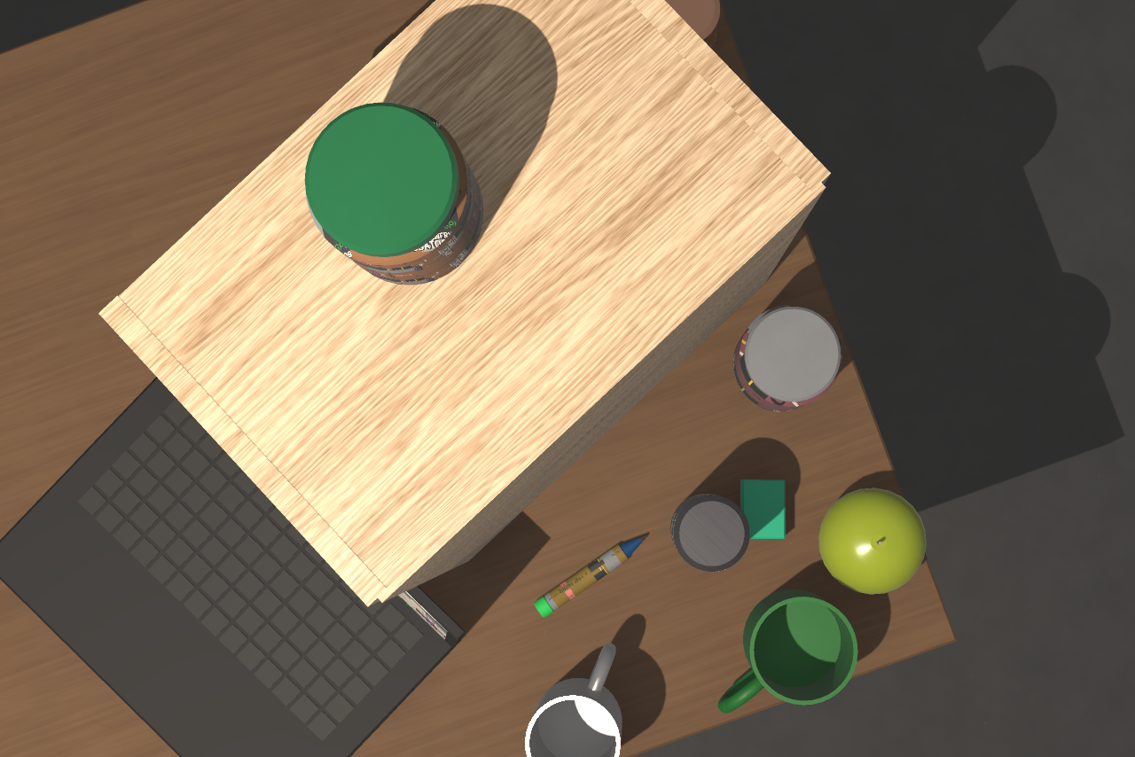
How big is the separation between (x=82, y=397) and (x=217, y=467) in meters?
0.122

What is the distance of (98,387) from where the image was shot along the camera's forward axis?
144.0 centimetres

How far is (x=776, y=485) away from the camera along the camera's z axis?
1.388 m

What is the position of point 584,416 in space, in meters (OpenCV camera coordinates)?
(0.009, 0.020, 0.971)

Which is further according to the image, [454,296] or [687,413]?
[687,413]

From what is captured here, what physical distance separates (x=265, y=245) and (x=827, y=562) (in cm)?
57.2

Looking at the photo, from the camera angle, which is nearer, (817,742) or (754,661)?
(754,661)

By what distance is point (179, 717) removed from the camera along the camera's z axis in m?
1.412

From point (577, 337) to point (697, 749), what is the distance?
127.9 cm

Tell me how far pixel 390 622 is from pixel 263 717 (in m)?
0.121

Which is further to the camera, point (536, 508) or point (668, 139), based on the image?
point (536, 508)

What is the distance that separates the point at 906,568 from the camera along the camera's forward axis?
1.347 m

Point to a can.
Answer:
[709, 532]

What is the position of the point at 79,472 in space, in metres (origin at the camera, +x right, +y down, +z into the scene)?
(-0.375, 0.073, 1.425)

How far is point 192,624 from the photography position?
55.73 inches

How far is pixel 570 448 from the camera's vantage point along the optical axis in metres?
1.170

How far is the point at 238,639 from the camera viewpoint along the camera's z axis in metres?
1.413

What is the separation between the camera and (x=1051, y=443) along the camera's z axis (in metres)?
2.140

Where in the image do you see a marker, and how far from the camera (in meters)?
[586, 577], 1.403 meters
